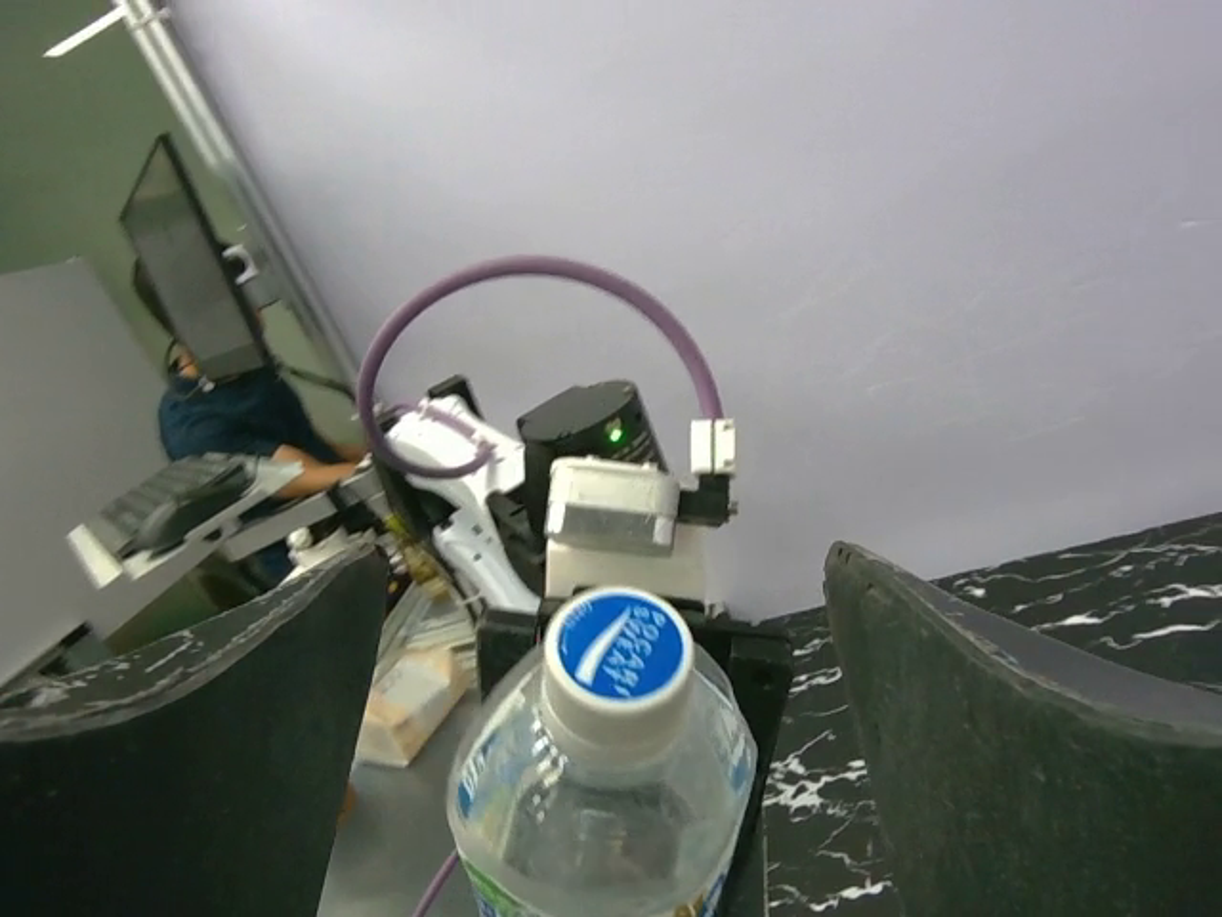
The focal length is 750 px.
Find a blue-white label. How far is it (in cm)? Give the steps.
Position in the image: (621, 640)
Edge pixels: (558, 645), (684, 645)
Apparent size = 684 - 558 = 126 px
Physical size ≈ 2.4 cm
Depth = focal length × physical size / apparent size = 750 × 2.4 / 126 = 14.3 cm
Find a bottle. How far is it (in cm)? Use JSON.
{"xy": [604, 765], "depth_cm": 14.1}
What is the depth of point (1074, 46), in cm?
62.3
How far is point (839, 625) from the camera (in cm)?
14.1
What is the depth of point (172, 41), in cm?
72.0
